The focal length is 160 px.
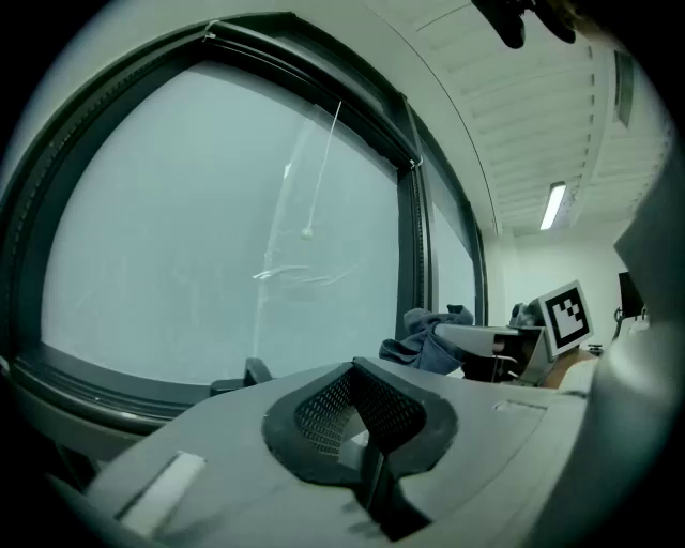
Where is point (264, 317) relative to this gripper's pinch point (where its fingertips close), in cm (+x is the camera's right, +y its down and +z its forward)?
(-14.2, 2.0, 14.3)

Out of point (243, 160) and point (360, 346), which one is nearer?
point (243, 160)

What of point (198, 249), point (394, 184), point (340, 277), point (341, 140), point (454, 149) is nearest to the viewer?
point (198, 249)

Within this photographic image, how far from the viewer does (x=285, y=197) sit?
0.964ft

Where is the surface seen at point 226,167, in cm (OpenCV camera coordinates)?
(-21.1, -19.2, 22.1)

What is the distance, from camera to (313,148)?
1.130ft

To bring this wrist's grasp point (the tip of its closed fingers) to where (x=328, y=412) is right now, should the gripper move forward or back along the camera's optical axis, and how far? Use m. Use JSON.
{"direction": "back", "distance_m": 0.038}

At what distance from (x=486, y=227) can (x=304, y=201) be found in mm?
2643

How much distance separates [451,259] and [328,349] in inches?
41.01

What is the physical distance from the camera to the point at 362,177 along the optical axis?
0.452 m

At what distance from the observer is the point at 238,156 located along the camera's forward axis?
0.233 m

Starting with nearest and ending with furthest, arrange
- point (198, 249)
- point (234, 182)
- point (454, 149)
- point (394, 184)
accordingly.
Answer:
point (198, 249) < point (234, 182) < point (394, 184) < point (454, 149)

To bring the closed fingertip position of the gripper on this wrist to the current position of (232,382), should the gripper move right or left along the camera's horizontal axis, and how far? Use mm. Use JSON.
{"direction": "left", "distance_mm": 170}

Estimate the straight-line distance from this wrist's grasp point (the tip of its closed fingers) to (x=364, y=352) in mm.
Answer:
319

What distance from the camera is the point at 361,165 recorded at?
456mm

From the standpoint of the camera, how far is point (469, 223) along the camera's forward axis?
1567 millimetres

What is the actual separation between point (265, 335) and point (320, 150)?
449 millimetres

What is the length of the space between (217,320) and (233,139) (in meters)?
0.337

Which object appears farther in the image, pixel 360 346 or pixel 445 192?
pixel 445 192

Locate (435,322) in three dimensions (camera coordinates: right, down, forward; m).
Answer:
(0.124, 0.066, 0.199)

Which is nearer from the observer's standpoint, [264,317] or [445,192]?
[264,317]

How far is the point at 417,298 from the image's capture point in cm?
43.9

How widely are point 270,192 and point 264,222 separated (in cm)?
6.4

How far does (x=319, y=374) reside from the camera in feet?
0.284

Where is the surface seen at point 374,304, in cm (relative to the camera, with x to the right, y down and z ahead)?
(8.1, 8.1, 42.6)

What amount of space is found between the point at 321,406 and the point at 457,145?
1816 mm

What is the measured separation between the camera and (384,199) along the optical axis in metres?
0.511
